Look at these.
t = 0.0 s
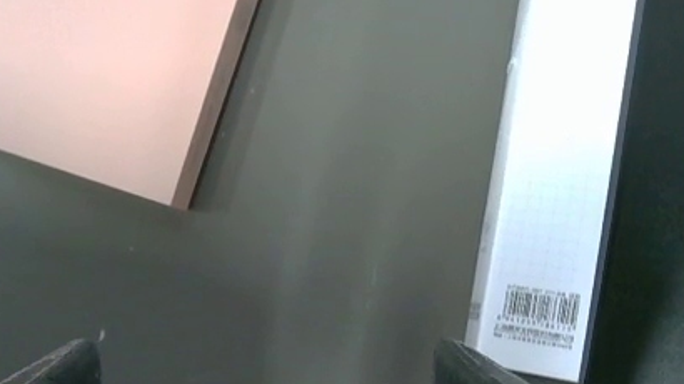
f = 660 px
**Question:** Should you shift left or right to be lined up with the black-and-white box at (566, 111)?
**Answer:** To center on the black-and-white box at (566, 111), the arm must translate right.

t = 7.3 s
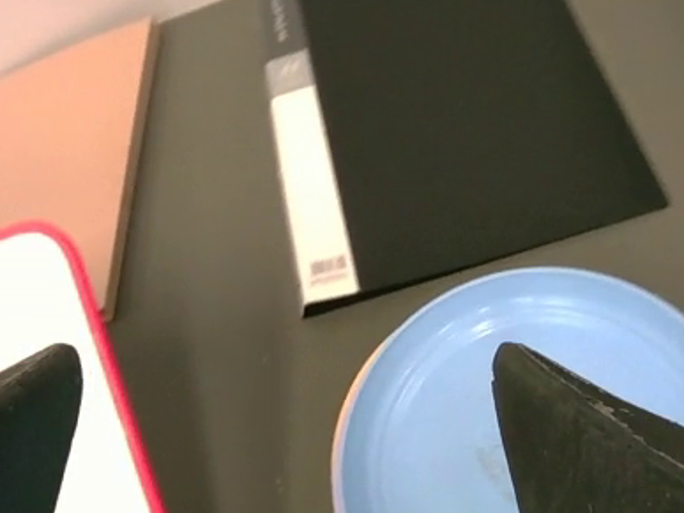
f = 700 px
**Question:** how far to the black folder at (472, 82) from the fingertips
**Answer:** The Euclidean distance from the gripper fingertips to the black folder at (472, 82) is 409 mm.

